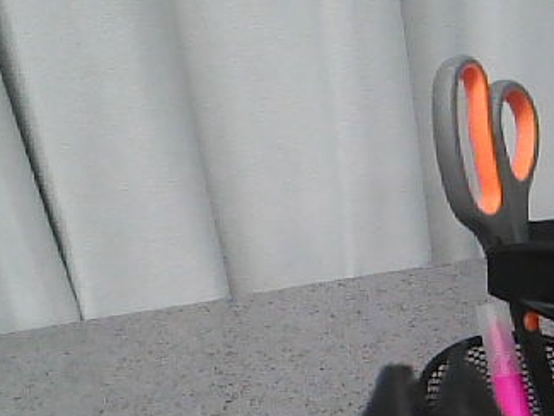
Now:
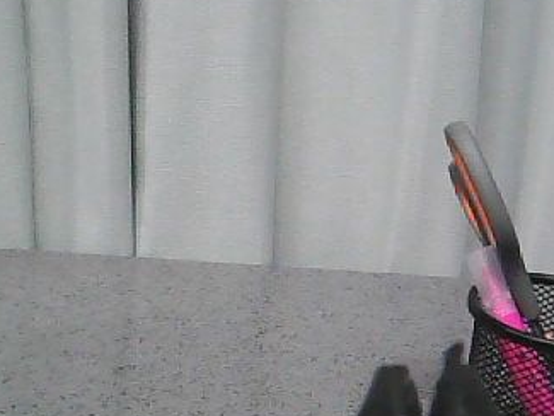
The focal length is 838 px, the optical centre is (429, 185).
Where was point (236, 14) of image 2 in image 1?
[122, 49]
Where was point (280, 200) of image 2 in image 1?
[223, 222]
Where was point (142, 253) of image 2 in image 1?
[88, 314]
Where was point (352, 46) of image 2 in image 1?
[262, 49]
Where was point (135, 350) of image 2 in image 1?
out of view
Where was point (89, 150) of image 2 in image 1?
[0, 225]
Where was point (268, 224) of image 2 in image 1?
[215, 253]
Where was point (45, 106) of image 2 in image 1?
out of view
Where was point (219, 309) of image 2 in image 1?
[179, 374]
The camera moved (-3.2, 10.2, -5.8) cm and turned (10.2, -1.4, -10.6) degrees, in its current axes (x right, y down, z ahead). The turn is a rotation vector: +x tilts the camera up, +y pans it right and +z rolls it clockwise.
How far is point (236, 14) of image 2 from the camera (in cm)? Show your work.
Match in image 1: (122, 49)
Lens distortion: small
Corrected for the turn = (122, 49) rotated by (-10.2, 1.4, 10.6) degrees = (166, 148)
Parallax in y = 148 - 14 = 134 px
Pixels from centre = 148 - 185 = -37 px
Depth = (focal length × move down - pixels from centre × move ahead) / parallax = (838 × 10.2 - (-37) × (-5.8)) / 134 = (8547.6 - 214.6) / 134 = 8333 / 134 = 62.2 cm
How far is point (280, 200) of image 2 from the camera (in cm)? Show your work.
Match in image 1: (223, 222)
Lens distortion: small
Corrected for the turn = (223, 222) rotated by (-10.2, 1.4, 10.6) degrees = (223, 335)
Parallax in y = 335 - 200 = 135 px
Pixels from centre = 335 - 185 = 150 px
Depth = (focal length × move down - pixels from centre × move ahead) / parallax = (838 × 10.2 - 150 × (-5.8)) / 135 = (8547.6 - (-870)) / 135 = 9417.6 / 135 = 69.8 cm
